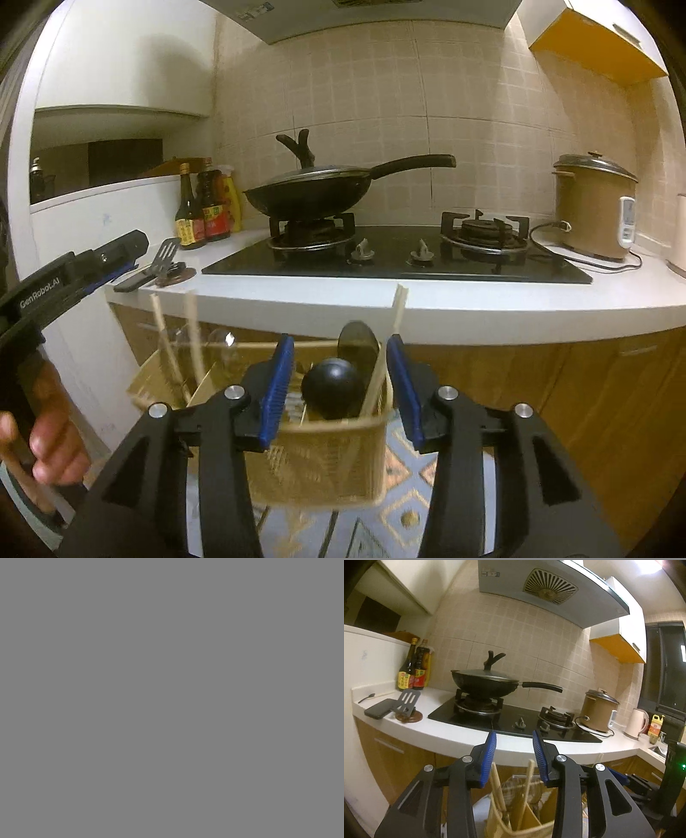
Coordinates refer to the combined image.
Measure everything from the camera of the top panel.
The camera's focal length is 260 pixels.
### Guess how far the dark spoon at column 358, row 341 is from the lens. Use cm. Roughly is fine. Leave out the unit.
16

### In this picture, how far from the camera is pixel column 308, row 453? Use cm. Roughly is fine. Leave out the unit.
12

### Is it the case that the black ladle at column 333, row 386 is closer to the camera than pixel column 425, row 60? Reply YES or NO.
YES.

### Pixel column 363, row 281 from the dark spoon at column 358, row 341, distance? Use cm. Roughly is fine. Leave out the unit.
21

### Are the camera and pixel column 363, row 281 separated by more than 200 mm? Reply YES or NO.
YES.

